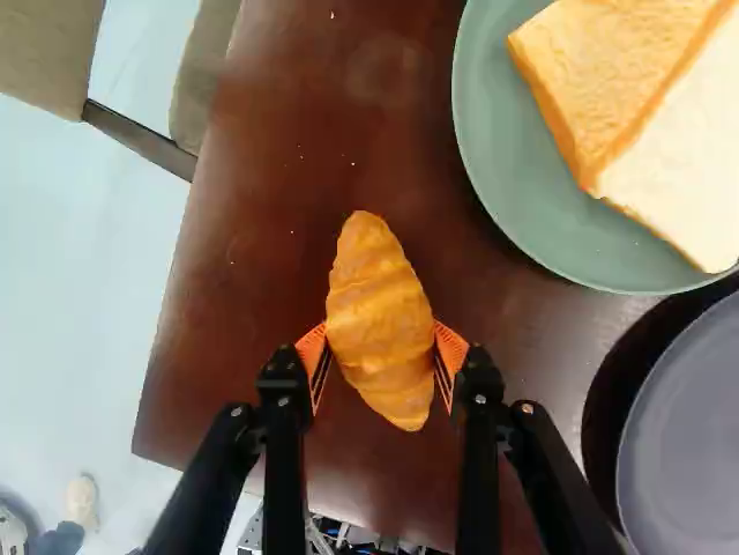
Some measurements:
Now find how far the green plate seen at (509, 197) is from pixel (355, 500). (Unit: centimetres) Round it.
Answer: 25
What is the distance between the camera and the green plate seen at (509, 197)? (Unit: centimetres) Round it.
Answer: 18
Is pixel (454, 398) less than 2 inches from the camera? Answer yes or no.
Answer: no
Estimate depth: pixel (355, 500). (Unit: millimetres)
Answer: 212
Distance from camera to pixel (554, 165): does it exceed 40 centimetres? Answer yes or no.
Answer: no
